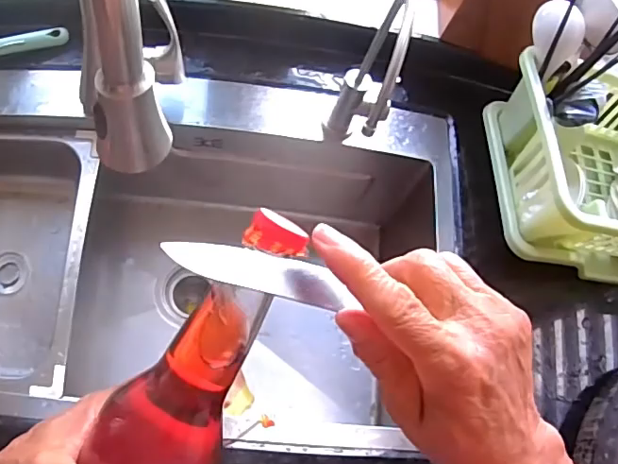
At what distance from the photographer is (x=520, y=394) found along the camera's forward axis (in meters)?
0.274

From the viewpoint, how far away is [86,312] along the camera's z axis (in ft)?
2.949

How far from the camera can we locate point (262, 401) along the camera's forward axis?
0.830 metres

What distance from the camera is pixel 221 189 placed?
0.870 metres

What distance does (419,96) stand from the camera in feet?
2.684

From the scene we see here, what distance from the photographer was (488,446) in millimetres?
260

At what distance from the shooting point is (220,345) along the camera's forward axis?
0.895ft

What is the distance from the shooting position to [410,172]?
0.793 m

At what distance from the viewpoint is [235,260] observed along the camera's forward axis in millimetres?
254

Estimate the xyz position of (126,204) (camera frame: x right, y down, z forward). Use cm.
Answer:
(-28.8, -4.9, 89.0)
